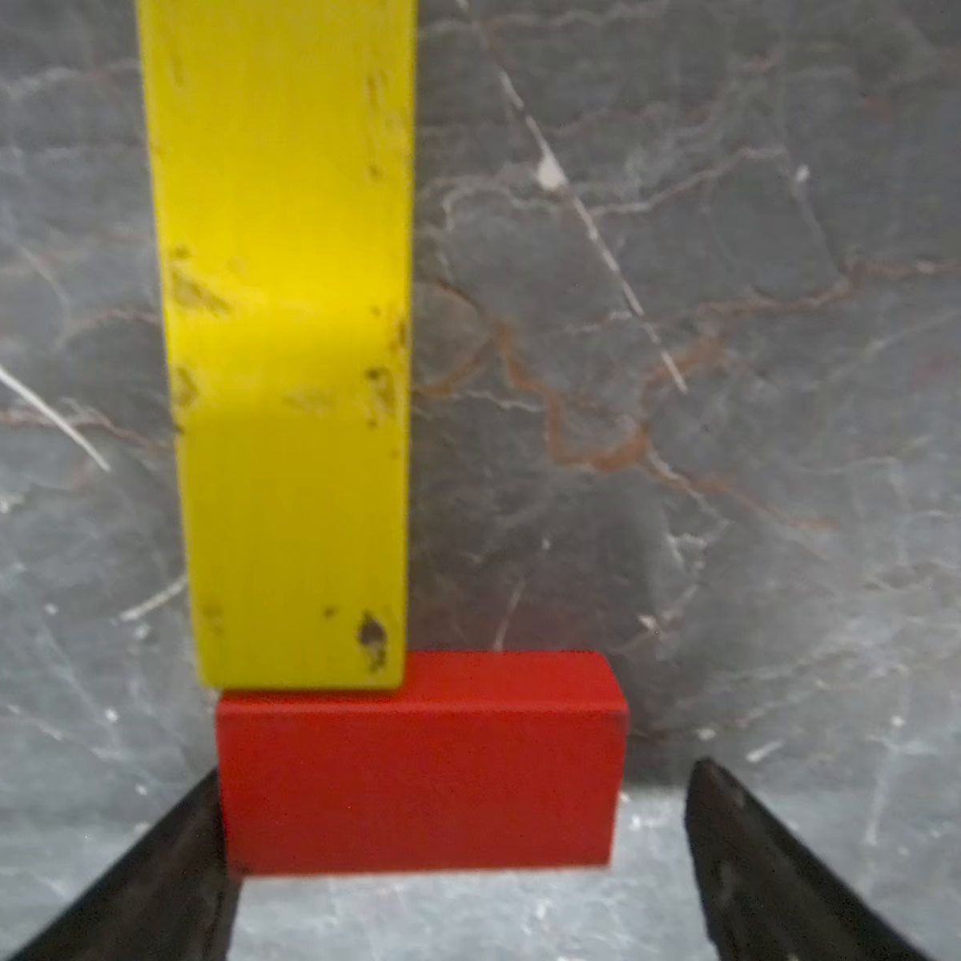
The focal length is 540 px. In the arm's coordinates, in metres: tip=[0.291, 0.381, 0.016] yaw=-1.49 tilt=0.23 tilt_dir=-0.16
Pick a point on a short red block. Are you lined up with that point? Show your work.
Short red block: pixel (419, 765)
Where the gripper would land: (486, 788)
Offset right in the picture ≈ -0.010 m
Offset up in the picture ≈ 0.017 m
Picture right, in the arm's axes = (cos(yaw), sin(yaw)) = (cos(-1.49), sin(-1.49)) = (0.081, -0.997)
Picture up, in the arm's axes = (-sin(yaw), cos(yaw)) = (0.997, 0.081)
Move = offset right × picture right + offset up × picture up = -0.010 × (0.081, -0.997) + 0.017 × (0.997, 0.081) = (0.016, 0.011) m
Target = tip + move = (0.291, 0.381) + (0.016, 0.011) = (0.307, 0.392) m
Distance to move = √(0.016² + 0.011²) = 0.019 m
Lined up (within 0.02 m)? 0.019 < 0.02, so yes
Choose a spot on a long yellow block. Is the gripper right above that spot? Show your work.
Long yellow block: pixel (287, 333)
Where the gripper would land: (486, 788)
Offset right in the picture ≈ -0.024 m
Offset up in the picture ≈ 0.072 m
Picture right, in the arm's axes = (cos(yaw), sin(yaw)) = (cos(-1.49), sin(-1.49)) = (0.081, -0.997)
Picture up, in the arm's axes = (-sin(yaw), cos(yaw)) = (0.997, 0.081)
Move = offset right × picture right + offset up × picture up = -0.024 × (0.081, -0.997) + 0.072 × (0.997, 0.081) = (0.070, 0.030) m
Target = tip + move = (0.291, 0.381) + (0.070, 0.030) = (0.361, 0.411) m
Distance to move = √(0.070² + 0.030²) = 0.076 m
Lined up (within 0.02 m)? 0.076 ≥ 0.02, so no
